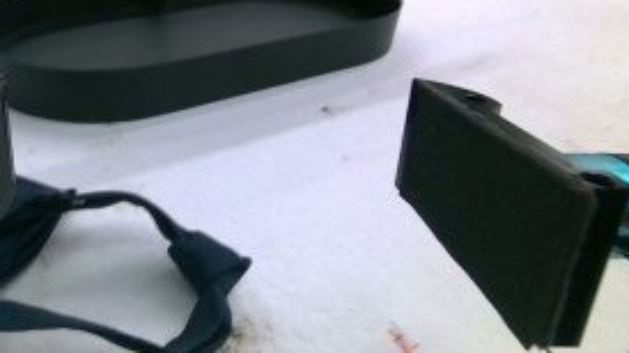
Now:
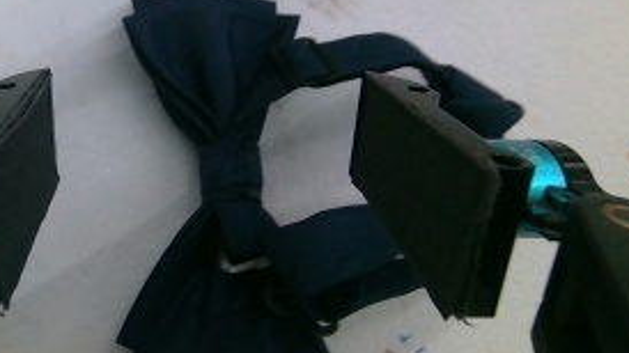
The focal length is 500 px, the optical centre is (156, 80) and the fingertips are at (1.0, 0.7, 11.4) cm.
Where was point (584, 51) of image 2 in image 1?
[345, 244]
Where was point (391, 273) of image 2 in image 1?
out of view
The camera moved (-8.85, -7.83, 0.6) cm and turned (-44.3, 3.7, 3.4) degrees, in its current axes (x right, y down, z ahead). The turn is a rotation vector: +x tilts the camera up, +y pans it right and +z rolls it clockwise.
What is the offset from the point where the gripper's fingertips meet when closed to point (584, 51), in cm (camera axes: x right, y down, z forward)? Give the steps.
In image 1: (345, 244)
Lens distortion: small
Without the rotation = (345, 244) rotated by (44.3, -3.7, -3.4) degrees = (316, -176)
Disparity in x = 316 - 584 = -268 px
Pixels from centre = 316 - 156 = 160 px
Depth = (focal length × move right - pixels from centre × move ahead) / disparity = (500 × (-8.85) - 160 × 0.6) / (-268) = (-4425 - 96) / (-268) = -4521 / (-268) = 16.9 cm
Right of the camera = (x - centre x) × depth / focal length = (584 - 156) × 16.9 / 500 = 14.5 cm
Down from the camera = (y - centre y) × depth / focal length = (51 - 80) × 16.9 / 500 = -1.0 cm
Offset = (right, down, depth) - fingertips = (14.5, -1.0, 16.9) - (1.0, 0.7, 11.4) = (13.5, -1.7, 5.5) cm
Would the fingertips close on that exact spot? no
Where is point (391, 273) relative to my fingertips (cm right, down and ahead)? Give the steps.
In image 1: out of view, so can't triangulate
Depth ≈ 11.3 cm
Right of the camera = (x - centre x) × depth / focal length = (391 - 156) × 11.3 / 500 = 5.3 cm
Down from the camera = (y - centre y) × depth / focal length = (273 - 80) × 11.3 / 500 = 4.4 cm
Offset = (right, down, depth) - fingertips = (5.3, 4.4, 11.3) - (1.0, 0.7, 11.4) = (4.3, 3.7, -0.1) cm
Would the fingertips close on that exact spot? no
